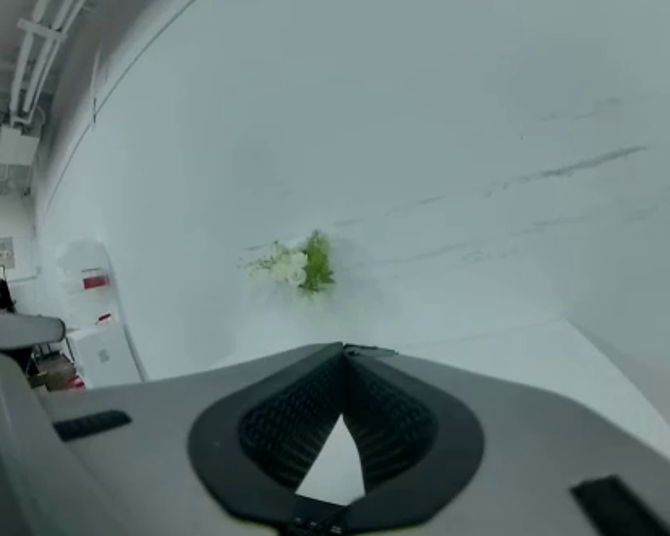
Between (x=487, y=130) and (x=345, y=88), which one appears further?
(x=345, y=88)

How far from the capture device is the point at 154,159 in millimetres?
792

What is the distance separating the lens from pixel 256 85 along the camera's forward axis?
1.839 ft

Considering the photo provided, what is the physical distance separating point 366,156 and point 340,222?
162 mm

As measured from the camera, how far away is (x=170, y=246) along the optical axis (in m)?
0.82

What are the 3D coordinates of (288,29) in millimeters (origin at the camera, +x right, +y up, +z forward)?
(-139, 663, 488)

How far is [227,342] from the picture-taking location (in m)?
0.79

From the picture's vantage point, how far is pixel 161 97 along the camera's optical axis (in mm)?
734

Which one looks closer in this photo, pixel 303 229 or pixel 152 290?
pixel 303 229

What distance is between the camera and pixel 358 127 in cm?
48.8

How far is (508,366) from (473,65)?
0.67 m

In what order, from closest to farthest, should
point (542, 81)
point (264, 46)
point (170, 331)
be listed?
1. point (542, 81)
2. point (264, 46)
3. point (170, 331)

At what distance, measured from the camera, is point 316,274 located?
51.3 centimetres

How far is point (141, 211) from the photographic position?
0.88 m

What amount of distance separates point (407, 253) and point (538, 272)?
28.2 cm

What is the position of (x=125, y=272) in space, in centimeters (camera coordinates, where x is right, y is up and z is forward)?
(-105.4, -6.4, 103.5)

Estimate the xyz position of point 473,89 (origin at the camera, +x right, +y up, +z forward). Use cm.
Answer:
(29.2, 36.1, 38.0)

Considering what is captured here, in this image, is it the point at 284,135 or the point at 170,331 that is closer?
the point at 284,135

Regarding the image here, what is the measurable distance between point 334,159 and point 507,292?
18.93 inches

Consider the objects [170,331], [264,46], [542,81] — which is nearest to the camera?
[542,81]

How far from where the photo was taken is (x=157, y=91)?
2.421ft

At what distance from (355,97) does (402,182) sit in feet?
0.76

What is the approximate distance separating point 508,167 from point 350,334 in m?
0.52
